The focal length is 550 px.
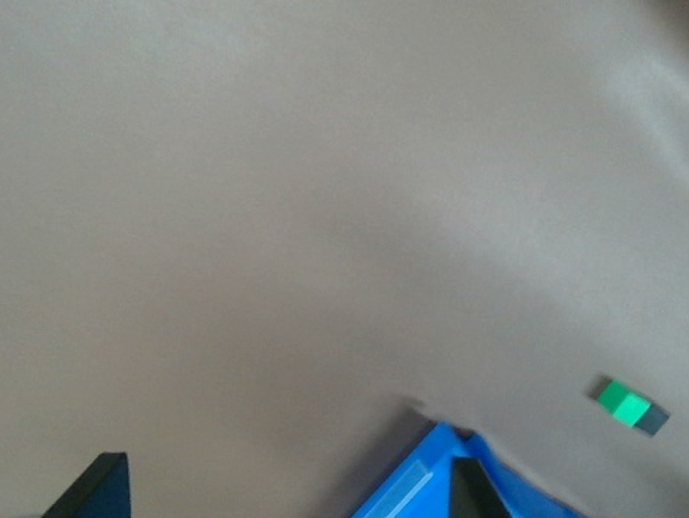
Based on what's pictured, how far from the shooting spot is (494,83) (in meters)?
0.521

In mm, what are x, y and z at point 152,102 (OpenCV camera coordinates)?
(-172, -141, 489)

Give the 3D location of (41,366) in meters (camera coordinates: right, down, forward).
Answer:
(-0.315, 0.112, 0.547)

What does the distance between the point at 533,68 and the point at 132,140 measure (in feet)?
1.237

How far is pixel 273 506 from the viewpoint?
0.615 m

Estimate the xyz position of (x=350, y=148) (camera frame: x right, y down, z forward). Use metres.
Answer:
(0.006, -0.104, 0.520)

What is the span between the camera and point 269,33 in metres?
0.485

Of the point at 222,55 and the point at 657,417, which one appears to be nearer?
the point at 222,55

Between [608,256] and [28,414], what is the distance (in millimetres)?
637

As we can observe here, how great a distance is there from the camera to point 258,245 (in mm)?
536

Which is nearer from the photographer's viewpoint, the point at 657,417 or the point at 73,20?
the point at 73,20

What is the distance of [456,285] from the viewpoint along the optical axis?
570 mm

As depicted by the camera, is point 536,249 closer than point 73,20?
No

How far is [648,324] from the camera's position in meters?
0.608

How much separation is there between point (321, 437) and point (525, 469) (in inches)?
9.69

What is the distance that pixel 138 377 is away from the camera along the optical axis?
561 mm

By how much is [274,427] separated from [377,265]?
0.698 ft

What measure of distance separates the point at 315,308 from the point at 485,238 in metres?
0.187

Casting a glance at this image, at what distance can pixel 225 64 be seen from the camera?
48.7cm

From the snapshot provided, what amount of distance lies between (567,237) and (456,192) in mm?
130

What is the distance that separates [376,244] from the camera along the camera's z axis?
54.9 cm
